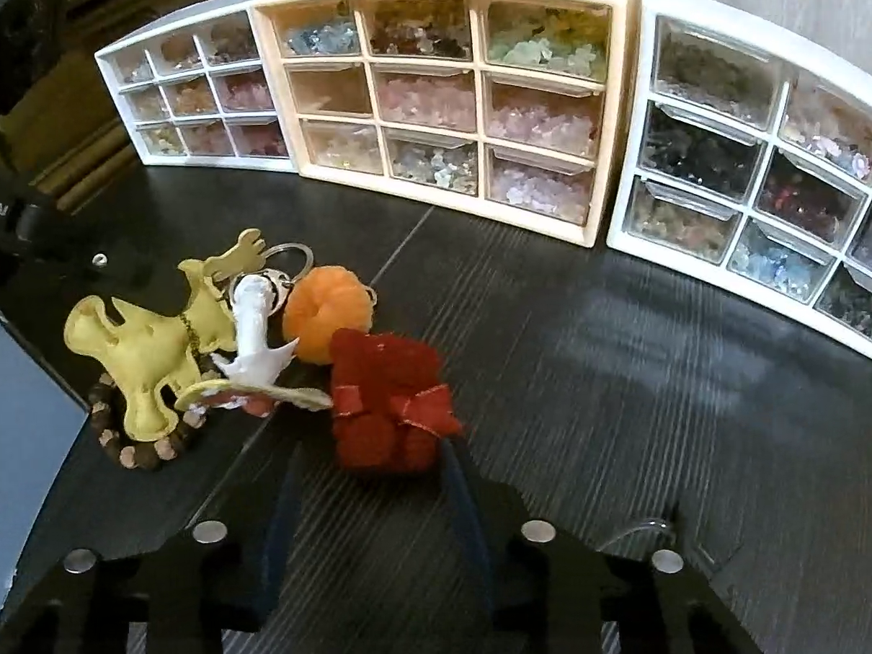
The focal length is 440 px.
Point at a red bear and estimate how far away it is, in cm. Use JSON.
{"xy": [385, 406], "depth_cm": 12.3}
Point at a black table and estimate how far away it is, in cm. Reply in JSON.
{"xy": [623, 389], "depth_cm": 14.2}
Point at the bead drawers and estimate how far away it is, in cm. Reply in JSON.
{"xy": [443, 95], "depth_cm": 17.9}
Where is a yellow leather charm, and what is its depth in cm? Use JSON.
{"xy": [147, 347], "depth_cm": 15.1}
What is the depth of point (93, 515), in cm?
14.1
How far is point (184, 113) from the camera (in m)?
0.276
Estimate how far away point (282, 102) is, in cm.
22.4
